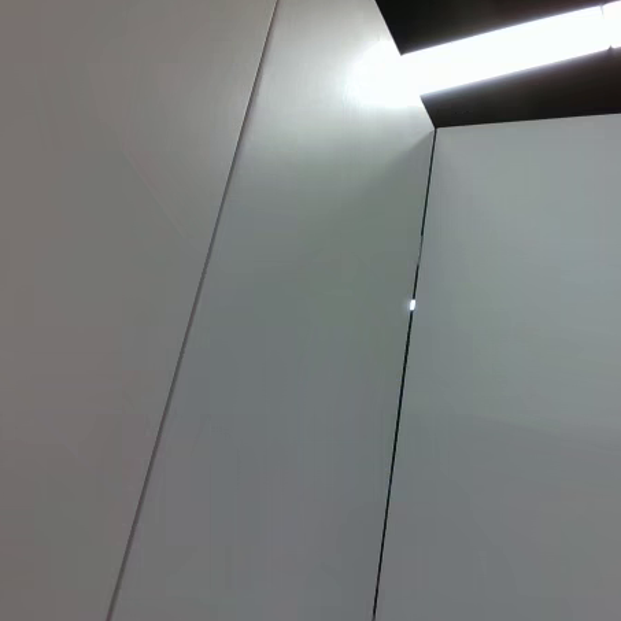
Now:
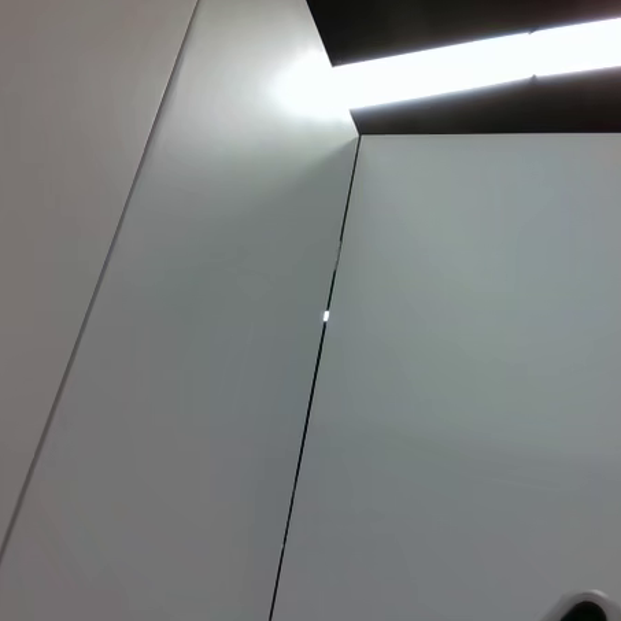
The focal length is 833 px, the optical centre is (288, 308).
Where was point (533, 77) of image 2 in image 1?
[610, 49]
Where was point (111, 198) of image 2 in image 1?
[204, 212]
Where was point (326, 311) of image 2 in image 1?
[412, 300]
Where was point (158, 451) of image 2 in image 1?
[260, 451]
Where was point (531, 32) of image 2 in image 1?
[602, 5]
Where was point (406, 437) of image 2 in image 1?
[500, 427]
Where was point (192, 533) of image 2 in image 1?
[296, 529]
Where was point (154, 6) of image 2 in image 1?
[233, 23]
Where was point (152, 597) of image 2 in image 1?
[263, 590]
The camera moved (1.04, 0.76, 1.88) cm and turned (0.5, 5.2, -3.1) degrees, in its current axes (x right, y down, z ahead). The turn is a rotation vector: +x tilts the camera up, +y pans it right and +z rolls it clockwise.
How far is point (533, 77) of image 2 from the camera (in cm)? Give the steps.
In image 1: (610, 49)
Lens distortion: small
Without the rotation = (610, 49) rotated by (-0.5, -5.2, 3.1) degrees = (538, 80)
Shift in x = 538 - 533 = 5 px, too small to triangulate
Depth ≈ 244.4 cm
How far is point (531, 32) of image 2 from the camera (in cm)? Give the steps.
In image 1: (602, 5)
Lens distortion: small
Without the rotation = (602, 5) rotated by (-0.5, -5.2, 3.1) degrees = (533, 37)
Shift in y = 37 - 32 = 5 px, too small to triangulate
Depth ≈ 227.0 cm
